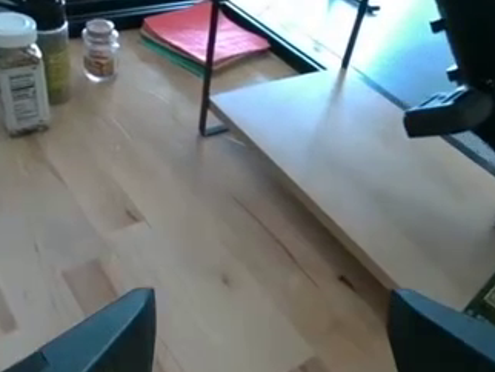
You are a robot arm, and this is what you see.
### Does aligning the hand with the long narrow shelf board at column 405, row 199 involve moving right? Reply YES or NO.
YES

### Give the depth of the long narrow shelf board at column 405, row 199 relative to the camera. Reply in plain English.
Looks like 444 millimeters.

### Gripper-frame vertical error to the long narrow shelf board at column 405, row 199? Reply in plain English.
You'd move 79 millimeters down.

